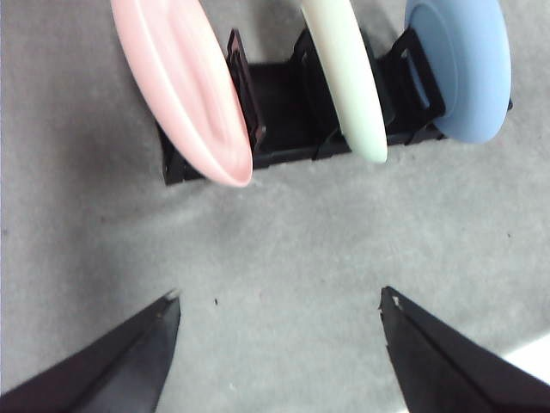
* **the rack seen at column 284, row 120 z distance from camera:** 0.423 m
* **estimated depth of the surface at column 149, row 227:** 0.354 m
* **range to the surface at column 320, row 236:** 0.410 m
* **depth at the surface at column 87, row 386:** 0.075 m
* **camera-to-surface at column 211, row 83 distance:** 0.366 m
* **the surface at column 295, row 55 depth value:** 0.420 m
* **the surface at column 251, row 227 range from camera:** 0.387 m
